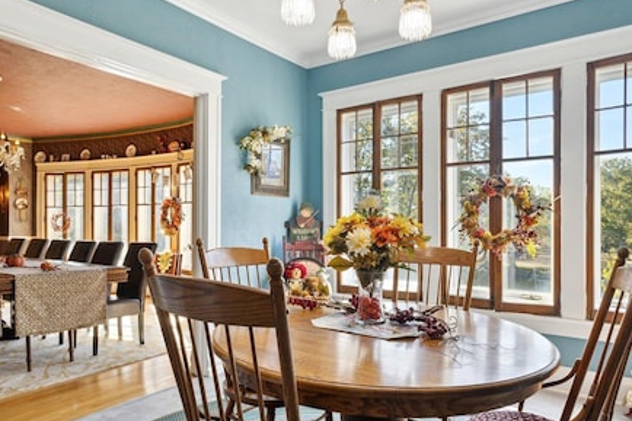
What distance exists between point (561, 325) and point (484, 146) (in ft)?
4.90

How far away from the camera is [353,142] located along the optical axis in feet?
14.5

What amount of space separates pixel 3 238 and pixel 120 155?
2.91 metres

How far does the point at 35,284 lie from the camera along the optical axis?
3508mm

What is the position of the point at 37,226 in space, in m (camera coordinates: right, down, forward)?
(-5.37, 0.32, 8.76)

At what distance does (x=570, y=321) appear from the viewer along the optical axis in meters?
3.17

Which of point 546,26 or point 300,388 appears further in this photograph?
point 546,26

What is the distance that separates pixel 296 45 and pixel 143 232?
466 cm

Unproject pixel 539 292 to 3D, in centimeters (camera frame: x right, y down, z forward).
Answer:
(170, 62, 338)

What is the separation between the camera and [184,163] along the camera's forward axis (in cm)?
702

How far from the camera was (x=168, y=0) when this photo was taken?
10.9ft

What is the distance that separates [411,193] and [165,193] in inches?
182

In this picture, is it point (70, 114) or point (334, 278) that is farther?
point (70, 114)

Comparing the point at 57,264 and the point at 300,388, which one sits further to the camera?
the point at 57,264

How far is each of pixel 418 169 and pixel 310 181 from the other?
1.13m

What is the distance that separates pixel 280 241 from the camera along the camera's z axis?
4.31 meters

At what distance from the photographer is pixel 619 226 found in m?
3.12

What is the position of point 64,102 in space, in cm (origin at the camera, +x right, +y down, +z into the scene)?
(-326, -139, 598)

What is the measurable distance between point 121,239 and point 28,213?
2.38 m

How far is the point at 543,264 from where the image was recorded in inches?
133

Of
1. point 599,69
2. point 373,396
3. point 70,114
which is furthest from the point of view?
point 70,114

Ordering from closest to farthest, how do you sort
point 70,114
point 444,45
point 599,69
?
point 599,69, point 444,45, point 70,114

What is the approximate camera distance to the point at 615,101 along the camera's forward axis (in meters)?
3.19
